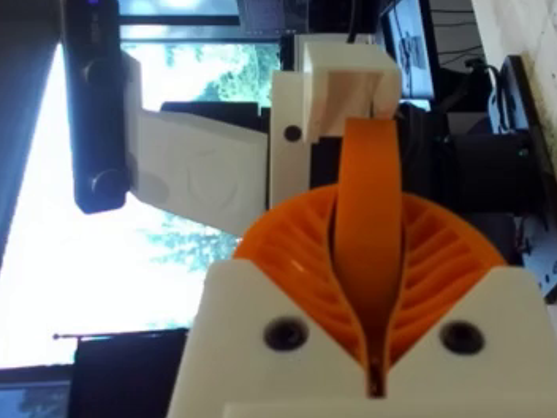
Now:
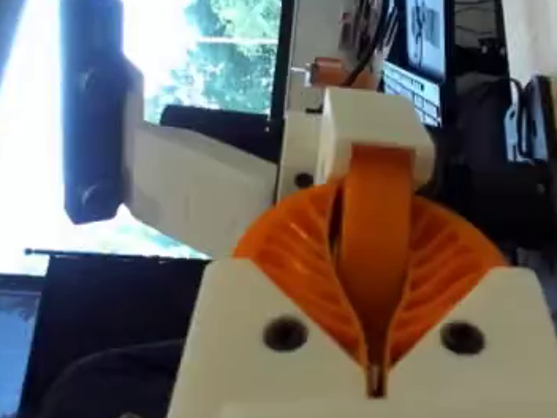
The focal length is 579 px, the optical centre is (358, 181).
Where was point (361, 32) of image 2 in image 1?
hidden
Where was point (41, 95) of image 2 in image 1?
[61, 187]
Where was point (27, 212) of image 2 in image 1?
[54, 302]
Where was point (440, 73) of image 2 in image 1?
[429, 93]
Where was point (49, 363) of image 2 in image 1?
out of view
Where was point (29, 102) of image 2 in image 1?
[50, 195]
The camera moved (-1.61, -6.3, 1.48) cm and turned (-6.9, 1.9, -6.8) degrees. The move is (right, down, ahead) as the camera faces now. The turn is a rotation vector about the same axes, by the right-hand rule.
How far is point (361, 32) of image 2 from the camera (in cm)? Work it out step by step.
Match in image 1: hidden, so can't triangulate
Estimated depth ≈ 204.5 cm
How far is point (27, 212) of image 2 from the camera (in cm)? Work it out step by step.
Match in image 1: (54, 302)
Lens distortion: small
Without the rotation = (54, 302) rotated by (6.9, -1.9, 6.8) degrees = (25, 195)
Disparity in y = 195 − 212 = -17 px
Pixels from centre = 195 − 181 = 14 px
Depth = (focal length × move down − pixels from centre × move ahead) ÷ disparity = (579 × (-6.3) − 14 × 1.48) ÷ (-17) = (-3647.7 − 20.72) ÷ (-17) = -3668.42 ÷ (-17) = 215.8 cm
